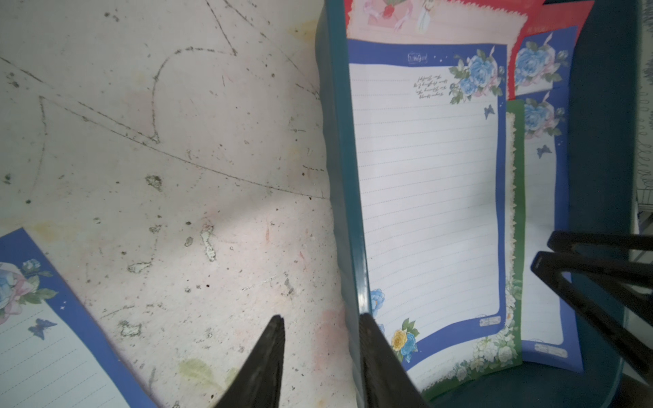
[request] Distance from point 497,19 to the red sheet at 434,21 in mm?
[reply] 60 mm.
[request] Depth to point 130,173, please. (in mm)
[reply] 137 mm.
[request] What's the straight distance from point 130,173 over to point 140,324 in mm?
[reply] 89 mm.
[request] Please tell me whether point 497,19 or point 143,106 is farther from the camera.
[reply] Point 497,19.
[request] How much distance lies between point 124,180 and point 143,106, point to point in mm?
[reply] 42 mm.
[request] Could you check if the red sheet at 434,21 is closer to the camera than 100 mm?
[reply] Nope.
[request] Tell me: point 401,103 or point 124,180, which is nearer the camera?
[reply] Point 124,180.
